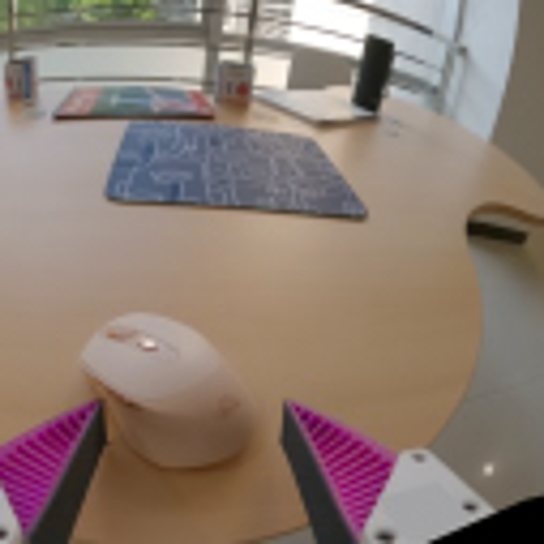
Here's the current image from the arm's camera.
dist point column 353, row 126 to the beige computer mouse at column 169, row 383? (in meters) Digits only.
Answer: 0.719
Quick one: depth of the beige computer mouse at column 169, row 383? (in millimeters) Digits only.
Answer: 176
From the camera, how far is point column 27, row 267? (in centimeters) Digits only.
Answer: 25.9
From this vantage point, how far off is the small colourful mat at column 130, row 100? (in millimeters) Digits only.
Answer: 606
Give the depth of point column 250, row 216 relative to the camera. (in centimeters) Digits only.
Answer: 38.6
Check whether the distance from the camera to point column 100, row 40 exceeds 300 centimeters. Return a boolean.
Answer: false
